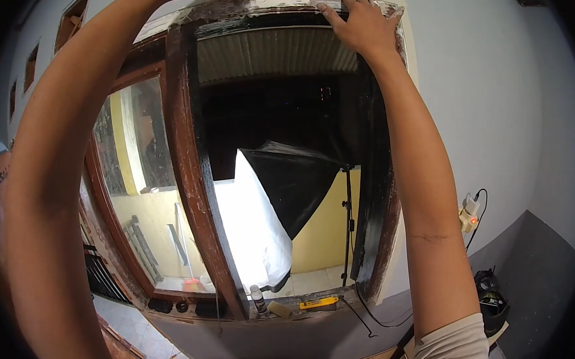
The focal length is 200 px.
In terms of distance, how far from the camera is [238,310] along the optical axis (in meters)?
0.49

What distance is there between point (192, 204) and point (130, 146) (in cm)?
194.4

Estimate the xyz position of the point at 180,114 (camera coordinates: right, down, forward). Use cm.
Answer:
(-18.9, -11.4, 30.7)

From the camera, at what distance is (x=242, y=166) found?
2.210 feet

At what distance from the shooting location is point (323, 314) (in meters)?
0.54

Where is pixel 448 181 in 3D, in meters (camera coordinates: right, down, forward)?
(0.202, 0.004, 0.193)

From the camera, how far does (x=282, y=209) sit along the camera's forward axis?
2.515ft

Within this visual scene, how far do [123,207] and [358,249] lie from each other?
2.19 meters

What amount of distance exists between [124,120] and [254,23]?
90.72 inches

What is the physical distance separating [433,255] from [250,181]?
0.58 m

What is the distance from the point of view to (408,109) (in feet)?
0.70

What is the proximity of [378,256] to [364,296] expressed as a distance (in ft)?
0.64

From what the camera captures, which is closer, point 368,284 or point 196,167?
point 196,167

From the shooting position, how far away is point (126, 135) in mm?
1669

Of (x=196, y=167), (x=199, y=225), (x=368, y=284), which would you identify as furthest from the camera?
(x=368, y=284)

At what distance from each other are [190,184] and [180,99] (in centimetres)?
15.9

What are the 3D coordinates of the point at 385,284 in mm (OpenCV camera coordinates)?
(309, 334, 517)

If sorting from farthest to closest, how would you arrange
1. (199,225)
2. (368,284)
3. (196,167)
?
(368,284) > (199,225) > (196,167)

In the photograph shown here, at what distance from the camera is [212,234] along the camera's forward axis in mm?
398

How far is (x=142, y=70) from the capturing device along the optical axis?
0.33m

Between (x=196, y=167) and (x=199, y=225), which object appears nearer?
(x=196, y=167)

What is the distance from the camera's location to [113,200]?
147.1 cm
